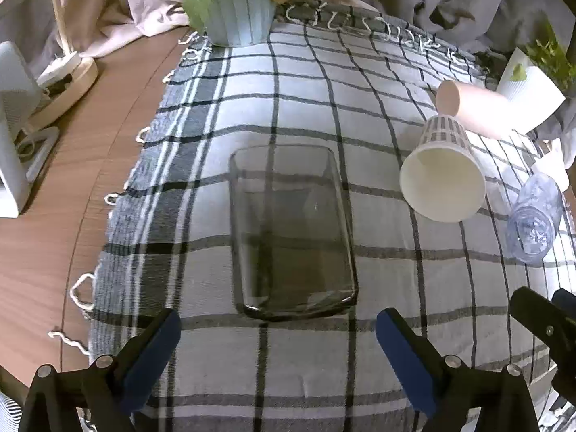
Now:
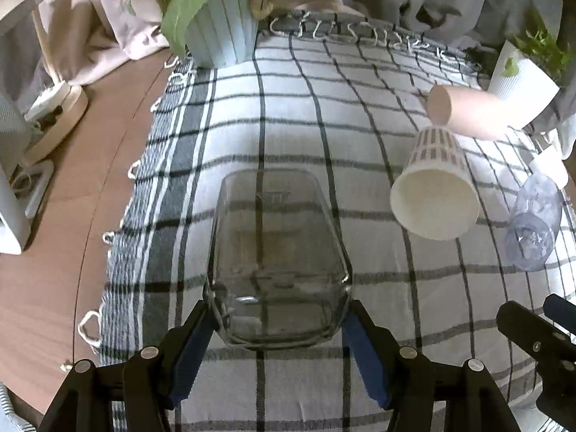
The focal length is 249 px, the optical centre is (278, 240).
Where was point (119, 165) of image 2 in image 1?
[125, 134]
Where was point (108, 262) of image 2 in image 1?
[109, 223]
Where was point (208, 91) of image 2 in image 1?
[223, 67]
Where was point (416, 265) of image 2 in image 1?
[422, 244]
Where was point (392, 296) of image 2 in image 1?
[399, 272]
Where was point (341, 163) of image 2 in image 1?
[352, 141]
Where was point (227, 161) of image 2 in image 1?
[240, 130]
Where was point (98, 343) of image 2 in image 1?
[90, 307]
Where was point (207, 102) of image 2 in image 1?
[221, 77]
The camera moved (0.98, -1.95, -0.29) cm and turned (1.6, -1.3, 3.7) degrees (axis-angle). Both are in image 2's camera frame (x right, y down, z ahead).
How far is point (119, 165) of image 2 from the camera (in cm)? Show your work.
In image 1: (125, 134)
Lens distortion: too large to triangulate
Depth by eye ≈ 22.3 cm
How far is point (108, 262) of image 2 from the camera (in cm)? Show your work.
In image 1: (109, 223)
Lens distortion: too large to triangulate
Depth by eye ≈ 17.7 cm
